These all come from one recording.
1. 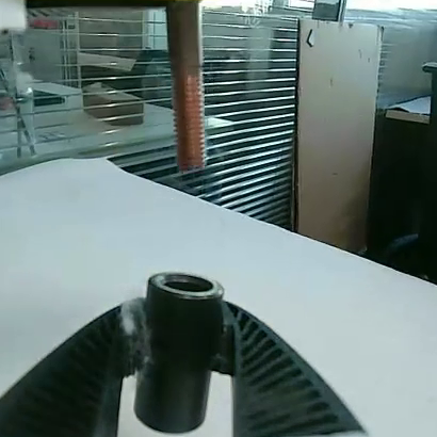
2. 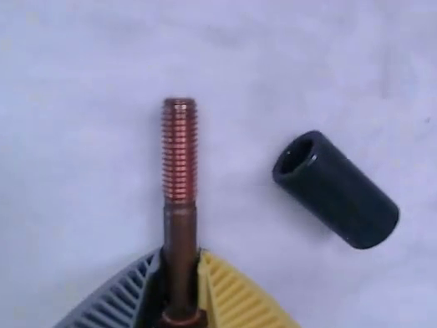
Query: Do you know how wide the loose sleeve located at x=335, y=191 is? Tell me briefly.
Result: About 1.9 cm, judging by the image.
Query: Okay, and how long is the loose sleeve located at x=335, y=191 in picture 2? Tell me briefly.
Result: Around 4.1 cm, longest side.
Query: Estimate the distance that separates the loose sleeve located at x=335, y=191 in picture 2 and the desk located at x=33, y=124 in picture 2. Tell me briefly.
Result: ~9.0 cm
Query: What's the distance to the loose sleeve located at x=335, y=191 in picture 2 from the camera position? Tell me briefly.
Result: 10.9 cm, roughly.
